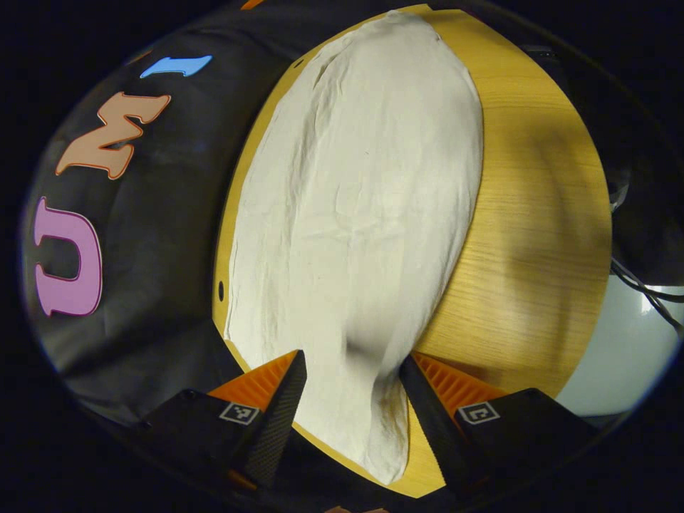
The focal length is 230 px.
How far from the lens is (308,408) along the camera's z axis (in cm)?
20.7

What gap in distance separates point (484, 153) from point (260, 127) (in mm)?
554

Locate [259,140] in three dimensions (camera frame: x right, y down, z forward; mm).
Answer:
(-189, -295, 429)

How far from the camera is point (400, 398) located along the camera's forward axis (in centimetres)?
12.8

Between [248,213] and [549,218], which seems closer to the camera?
[549,218]

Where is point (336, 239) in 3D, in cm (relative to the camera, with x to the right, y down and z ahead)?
(-0.5, -1.6, 19.0)

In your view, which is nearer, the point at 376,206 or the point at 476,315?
the point at 476,315

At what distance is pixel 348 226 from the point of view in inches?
7.15

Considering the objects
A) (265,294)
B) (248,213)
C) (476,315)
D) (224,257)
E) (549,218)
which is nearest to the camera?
(549,218)

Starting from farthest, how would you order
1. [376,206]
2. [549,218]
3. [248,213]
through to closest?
[248,213] → [376,206] → [549,218]

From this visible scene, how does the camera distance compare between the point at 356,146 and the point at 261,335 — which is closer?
the point at 356,146

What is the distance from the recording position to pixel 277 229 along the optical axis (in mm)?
267

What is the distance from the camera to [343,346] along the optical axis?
17.3 cm

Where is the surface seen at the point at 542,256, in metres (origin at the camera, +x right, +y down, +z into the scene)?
(0.100, -0.001, 0.081)

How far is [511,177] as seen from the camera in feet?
0.308

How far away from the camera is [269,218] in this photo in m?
0.290

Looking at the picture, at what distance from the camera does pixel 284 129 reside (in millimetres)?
304

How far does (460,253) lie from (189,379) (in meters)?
0.654

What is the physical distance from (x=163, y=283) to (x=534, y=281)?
63.9 cm

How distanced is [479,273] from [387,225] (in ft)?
0.237

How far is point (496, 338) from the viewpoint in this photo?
9.5 centimetres

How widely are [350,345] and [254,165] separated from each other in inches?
15.79

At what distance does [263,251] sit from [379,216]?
193 mm
